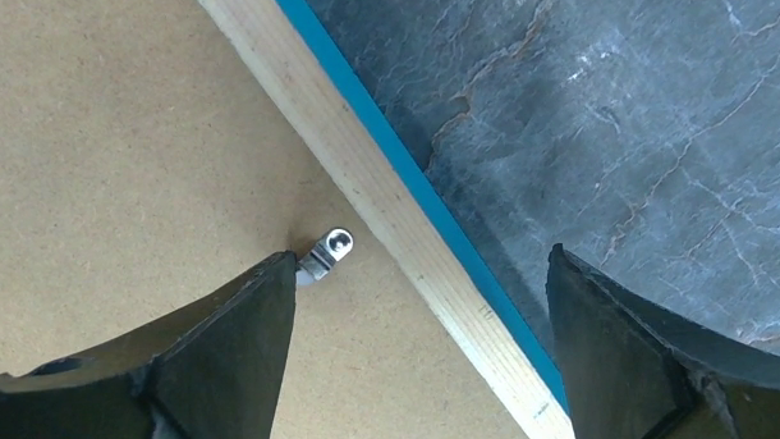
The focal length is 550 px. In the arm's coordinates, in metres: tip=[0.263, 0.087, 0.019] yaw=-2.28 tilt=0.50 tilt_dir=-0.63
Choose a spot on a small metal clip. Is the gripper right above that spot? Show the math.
Small metal clip: pixel (333, 246)
Where the gripper would land: (420, 262)
Gap right in the picture ≈ -0.025 m
Gap up in the picture ≈ 0.001 m
Picture right, in the arm's axes = (cos(yaw), sin(yaw)) = (cos(-2.28), sin(-2.28)) = (-0.651, -0.759)
Picture up, in the arm's axes = (-sin(yaw), cos(yaw)) = (0.759, -0.651)
Move = gap right × picture right + gap up × picture up = -0.025 × (-0.651, -0.759) + 0.001 × (0.759, -0.651) = (0.017, 0.018) m
Target = tip + move = (0.263, 0.087) + (0.017, 0.018) = (0.280, 0.105) m
Distance to move = √(0.017² + 0.018²) = 0.025 m
Lined up (within 0.02 m)? 0.025 ≥ 0.02, so no
